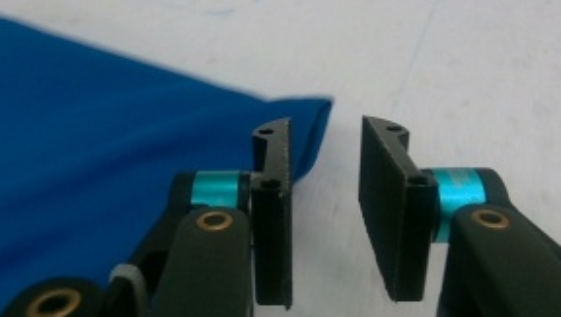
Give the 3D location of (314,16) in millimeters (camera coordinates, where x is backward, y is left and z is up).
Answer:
(-195, -16, 66)

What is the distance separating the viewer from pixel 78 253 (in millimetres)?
146

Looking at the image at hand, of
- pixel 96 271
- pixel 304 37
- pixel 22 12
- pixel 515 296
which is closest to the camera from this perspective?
pixel 515 296

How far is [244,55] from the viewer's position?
0.189m

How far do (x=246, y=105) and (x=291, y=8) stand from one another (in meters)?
0.060

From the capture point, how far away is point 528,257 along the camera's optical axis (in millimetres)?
62

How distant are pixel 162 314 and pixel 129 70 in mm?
155

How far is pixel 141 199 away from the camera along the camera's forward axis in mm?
158

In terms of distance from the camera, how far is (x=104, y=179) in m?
0.162

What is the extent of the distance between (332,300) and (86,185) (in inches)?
3.96

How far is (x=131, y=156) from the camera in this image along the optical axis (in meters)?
0.165

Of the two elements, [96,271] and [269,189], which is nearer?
[269,189]

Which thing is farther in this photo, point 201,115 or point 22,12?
point 22,12

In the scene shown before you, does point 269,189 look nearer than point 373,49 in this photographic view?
Yes

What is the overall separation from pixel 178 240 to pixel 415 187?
45mm

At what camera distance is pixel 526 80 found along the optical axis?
0.547 ft

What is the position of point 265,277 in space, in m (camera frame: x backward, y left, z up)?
(-0.086, 0.003, -0.024)

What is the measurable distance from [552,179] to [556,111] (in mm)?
30

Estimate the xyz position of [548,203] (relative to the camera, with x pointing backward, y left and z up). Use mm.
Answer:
(-143, -92, -15)

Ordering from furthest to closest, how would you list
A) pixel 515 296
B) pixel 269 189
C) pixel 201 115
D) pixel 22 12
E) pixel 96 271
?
pixel 22 12
pixel 201 115
pixel 96 271
pixel 269 189
pixel 515 296

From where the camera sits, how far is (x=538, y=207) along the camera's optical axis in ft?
0.470

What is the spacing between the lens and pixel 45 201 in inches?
6.30

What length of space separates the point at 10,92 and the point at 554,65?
0.231 metres
